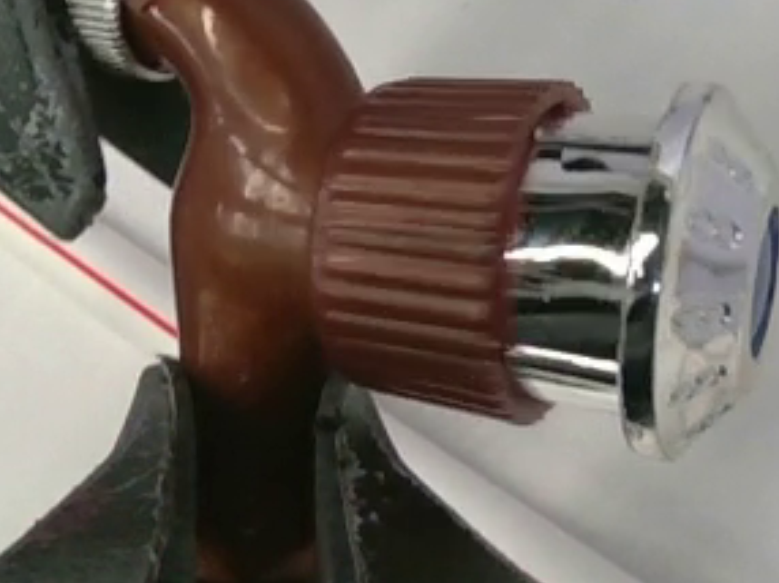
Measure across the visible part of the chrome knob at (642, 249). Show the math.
True size ~ 3.3 cm
Edges: (642, 123), (642, 450)
Size in pixels = 450 - 123 = 327 px
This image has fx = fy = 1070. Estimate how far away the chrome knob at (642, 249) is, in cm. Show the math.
Depth = focal length * true size / size in pixels = 1070 * 3.3 / 327 = 10.8 cm
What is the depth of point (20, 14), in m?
0.136
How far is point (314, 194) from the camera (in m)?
0.118
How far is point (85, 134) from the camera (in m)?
0.141
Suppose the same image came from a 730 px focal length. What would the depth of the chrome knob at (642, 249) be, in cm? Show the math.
Depth = focal length * true size / size in pixels = 730 * 3.3 / 327 = 7.4 cm
